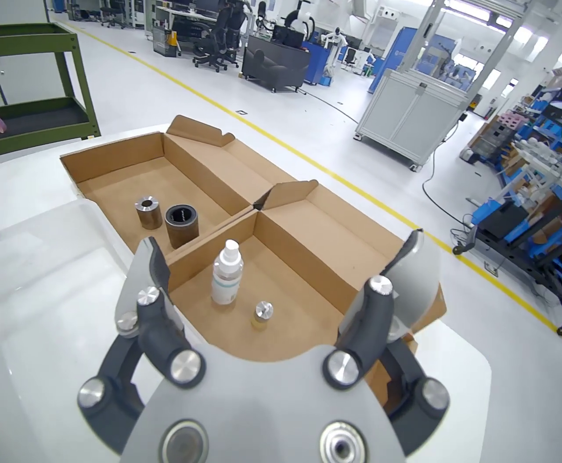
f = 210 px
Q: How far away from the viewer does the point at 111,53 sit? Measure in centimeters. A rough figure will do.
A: Relative to the camera, the point at 111,53 sits at a depth of 292 centimeters.
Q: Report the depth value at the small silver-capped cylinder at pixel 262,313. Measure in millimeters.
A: The small silver-capped cylinder at pixel 262,313 lies at roughly 289 millimeters from the camera.
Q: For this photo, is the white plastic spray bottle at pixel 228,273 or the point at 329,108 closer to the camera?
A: The white plastic spray bottle at pixel 228,273 and the point at 329,108 differ in depth, and the closer of them is the white plastic spray bottle at pixel 228,273.
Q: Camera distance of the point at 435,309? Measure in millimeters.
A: The distance between the lens and the point at 435,309 is 295 millimeters.
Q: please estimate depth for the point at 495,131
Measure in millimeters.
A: Relative to the camera, the point at 495,131 sits at a depth of 2669 millimeters.
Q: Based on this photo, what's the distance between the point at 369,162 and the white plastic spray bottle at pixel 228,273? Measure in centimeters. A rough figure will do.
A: Measured in 3D, the distance from the point at 369,162 to the white plastic spray bottle at pixel 228,273 is 248 centimeters.
